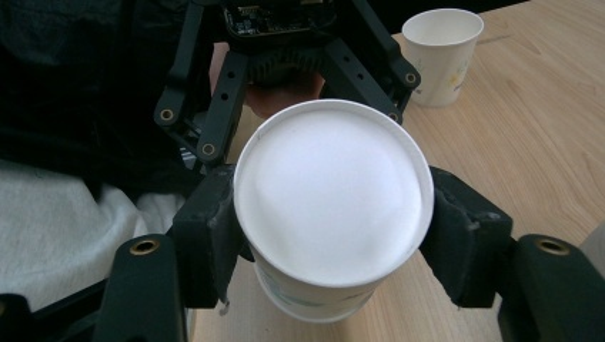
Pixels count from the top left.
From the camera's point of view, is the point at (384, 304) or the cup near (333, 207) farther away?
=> The point at (384, 304) is the farther one.
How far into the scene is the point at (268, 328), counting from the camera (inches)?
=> Roughly 9.0 in from the viewpoint.
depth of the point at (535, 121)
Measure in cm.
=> 29.9 cm, roughly.
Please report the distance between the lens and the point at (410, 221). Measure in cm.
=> It's 8.1 cm away.
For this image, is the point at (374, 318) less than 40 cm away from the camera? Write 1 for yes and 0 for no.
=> 1
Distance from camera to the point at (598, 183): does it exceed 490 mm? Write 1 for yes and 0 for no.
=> 0
